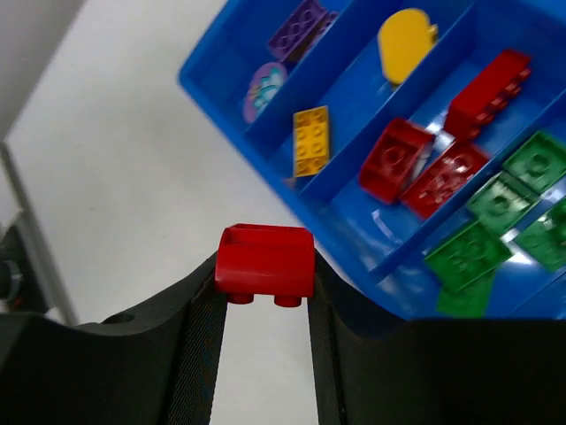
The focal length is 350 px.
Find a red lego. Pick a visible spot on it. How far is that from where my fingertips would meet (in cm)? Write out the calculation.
Where the fingertips would meet: at (268, 256), depth ≈ 14.9 cm
Red lego: at (268, 260), depth ≈ 11.2 cm
Forward = object depth − fingertip depth = 11.2 − 14.9 = -3.7 cm
Right of the fingertips ≈ 0.2 cm
Down from the fingertips ≈ -0.3 cm
Straight-line distance = √(forward² + right² + down²) = √((-3.7)² + 0.2² + (-0.3)²) = 3.7 cm
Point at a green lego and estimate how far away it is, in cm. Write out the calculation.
Pixel: (501, 203)
Opposite edges: (486, 185), (519, 220)
Apparent size = √((519 − 486)² + (220 − 185)²) = 48 px
Physical size ≈ 3.2 cm
Depth = focal length × physical size ÷ apparent size = 350 × 3.2 ÷ 48 = 23.3 cm
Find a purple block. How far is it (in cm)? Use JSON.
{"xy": [302, 24], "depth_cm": 33.8}
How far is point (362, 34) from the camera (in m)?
0.309
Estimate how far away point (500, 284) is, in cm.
25.0
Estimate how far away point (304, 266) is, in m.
0.112
